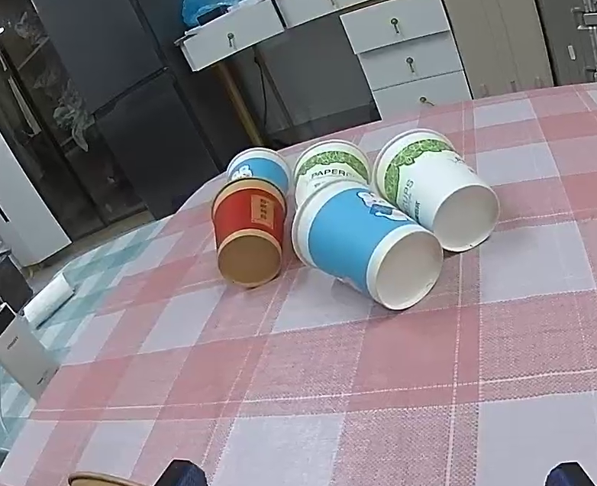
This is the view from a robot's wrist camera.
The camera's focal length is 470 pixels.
From the camera's point of view, is the spot at pixel (252, 6) or the spot at pixel (198, 128) farther away?
Answer:
spot at pixel (198, 128)
From the camera's point of view, is the spot at pixel (49, 150) or the spot at pixel (562, 124) farther away?
Answer:
spot at pixel (49, 150)
From the camera's point of view, is the spot at pixel (292, 269) or the spot at pixel (201, 124) farther away?
Answer:
spot at pixel (201, 124)
Estimate the camera's range to the spot at pixel (330, 357). (Unit: m)
Answer:
0.31
How far from the spot at pixel (330, 357) is the spot at pixel (49, 150)? (Unit: m)
Answer:
3.69
What is the distance between the spot at pixel (252, 6) and the spot at pixel (562, 124), measured point to point? (Unit: m)
Answer:
1.74
How far does the spot at pixel (198, 128) sit from the spot at pixel (201, 124)? (Unit: m)
Answer:
0.03
